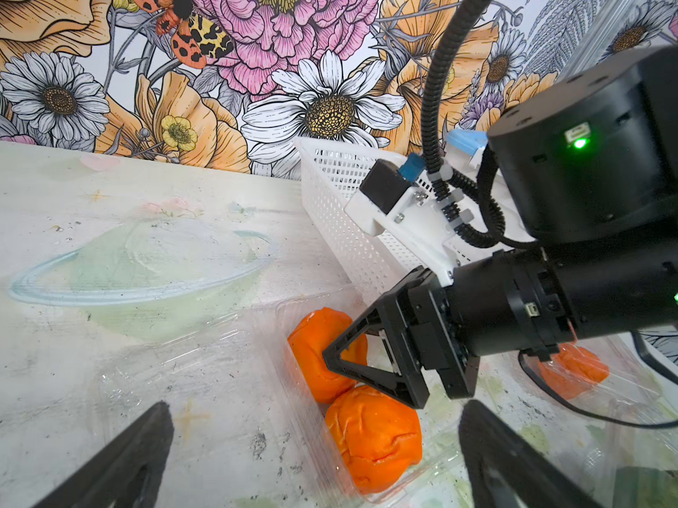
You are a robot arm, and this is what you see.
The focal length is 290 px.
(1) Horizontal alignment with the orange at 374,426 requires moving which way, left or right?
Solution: right
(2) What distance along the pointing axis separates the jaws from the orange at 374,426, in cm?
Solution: 6.9cm
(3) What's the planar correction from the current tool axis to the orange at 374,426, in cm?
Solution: 3.8cm to the right and 10.5cm down
